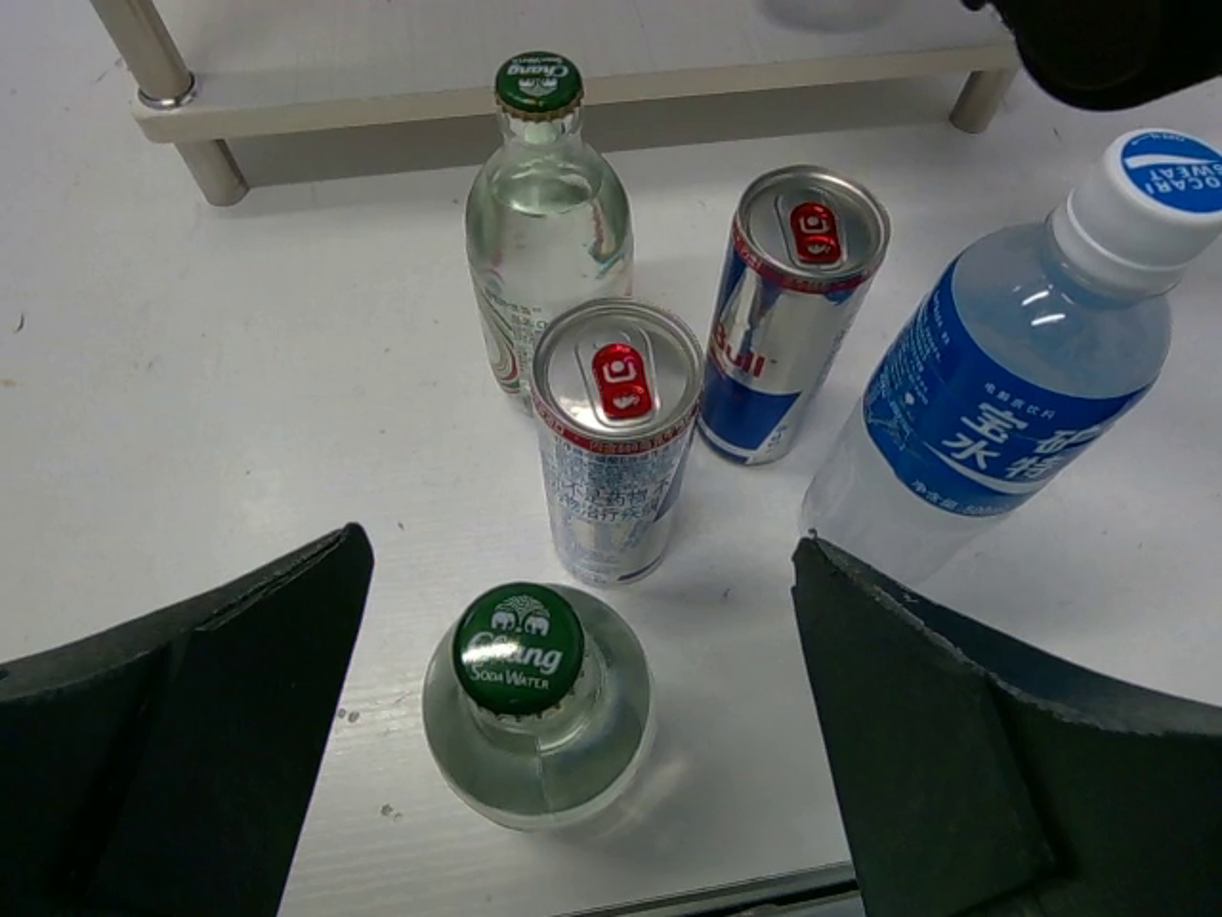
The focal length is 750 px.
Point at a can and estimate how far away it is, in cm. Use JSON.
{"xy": [808, 230], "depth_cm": 24.9}
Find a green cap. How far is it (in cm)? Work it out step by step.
Position in the image: (520, 640)
Edges: (518, 583), (518, 715)
Size in the image = 715 − 583 = 132 px
Actual size ≈ 2.6 cm
Depth = focal length × actual size / size in the image = 750 × 2.6 / 132 = 14.8 cm
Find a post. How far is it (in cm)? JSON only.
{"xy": [155, 77], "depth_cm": 35.4}
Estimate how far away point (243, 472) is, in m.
0.351
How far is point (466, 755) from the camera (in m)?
0.179
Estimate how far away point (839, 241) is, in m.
0.248
